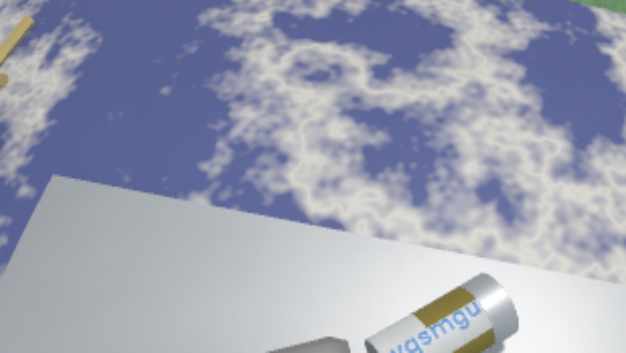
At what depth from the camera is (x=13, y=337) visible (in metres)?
0.21

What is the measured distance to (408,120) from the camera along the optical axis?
26.5cm

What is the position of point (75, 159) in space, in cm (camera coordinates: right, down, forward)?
(-12.1, -1.0, 26.9)

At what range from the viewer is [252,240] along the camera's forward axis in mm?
232

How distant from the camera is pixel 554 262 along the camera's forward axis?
216mm

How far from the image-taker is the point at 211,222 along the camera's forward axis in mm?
239

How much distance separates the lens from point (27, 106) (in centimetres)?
29.6

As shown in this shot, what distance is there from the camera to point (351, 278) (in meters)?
0.22

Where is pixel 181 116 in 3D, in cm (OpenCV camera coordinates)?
(-6.7, -3.1, 27.8)

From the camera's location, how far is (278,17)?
1.038 ft

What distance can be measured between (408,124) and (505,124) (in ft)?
0.16
